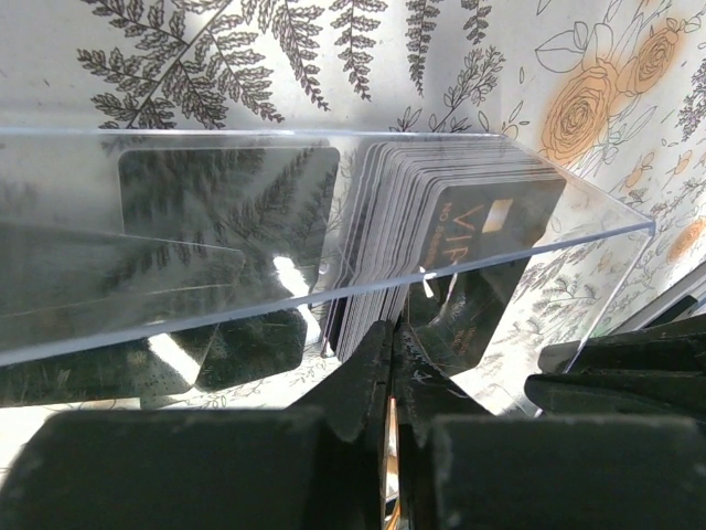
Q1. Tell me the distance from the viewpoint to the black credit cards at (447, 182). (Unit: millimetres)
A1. 122mm

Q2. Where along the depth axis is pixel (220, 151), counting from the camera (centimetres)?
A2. 11.7cm

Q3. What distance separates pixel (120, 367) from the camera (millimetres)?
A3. 138mm

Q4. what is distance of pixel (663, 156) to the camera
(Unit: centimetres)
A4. 23.4cm

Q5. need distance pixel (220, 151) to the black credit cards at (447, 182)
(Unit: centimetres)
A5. 5.6cm

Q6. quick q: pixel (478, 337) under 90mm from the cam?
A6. nope

